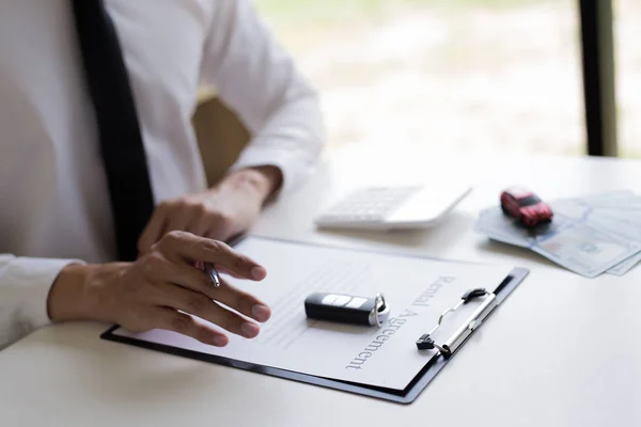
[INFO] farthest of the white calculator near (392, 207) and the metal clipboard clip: white calculator
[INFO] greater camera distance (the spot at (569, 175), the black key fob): spot at (569, 175)
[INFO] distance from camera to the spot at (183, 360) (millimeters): 1075
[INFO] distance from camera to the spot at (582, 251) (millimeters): 1146
